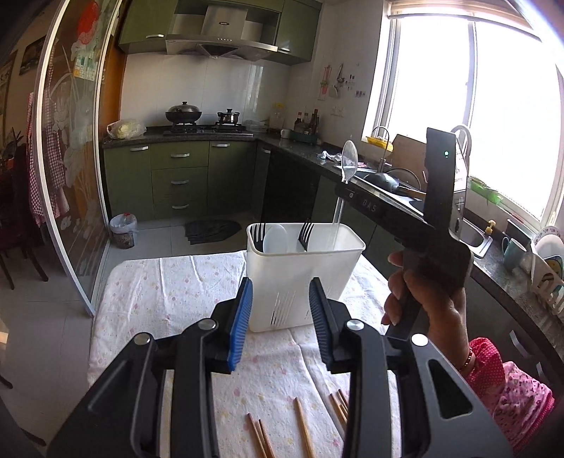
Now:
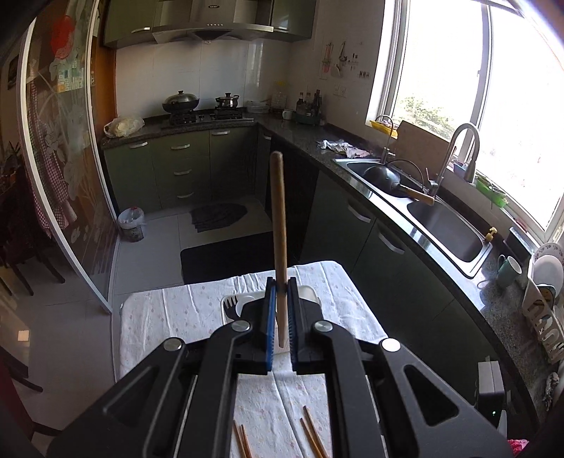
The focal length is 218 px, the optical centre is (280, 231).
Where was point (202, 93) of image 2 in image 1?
[204, 108]
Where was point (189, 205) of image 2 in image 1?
[183, 218]
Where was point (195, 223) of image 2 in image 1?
[188, 236]
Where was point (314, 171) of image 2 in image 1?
[315, 178]
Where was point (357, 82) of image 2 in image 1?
[354, 102]
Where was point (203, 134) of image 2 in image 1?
[204, 145]
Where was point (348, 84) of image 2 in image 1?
[345, 103]
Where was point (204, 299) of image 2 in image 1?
[209, 269]
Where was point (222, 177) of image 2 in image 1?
[219, 191]
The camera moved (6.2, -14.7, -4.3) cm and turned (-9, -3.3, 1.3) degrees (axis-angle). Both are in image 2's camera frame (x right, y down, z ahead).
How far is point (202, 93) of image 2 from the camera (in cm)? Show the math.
Same point in image 1: (204, 108)
Lens distortion: too large to triangulate
Estimated depth ≈ 167.9 cm
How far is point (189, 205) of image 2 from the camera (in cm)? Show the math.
Same point in image 1: (183, 218)
Lens distortion: too large to triangulate
Estimated depth ≈ 184.6 cm
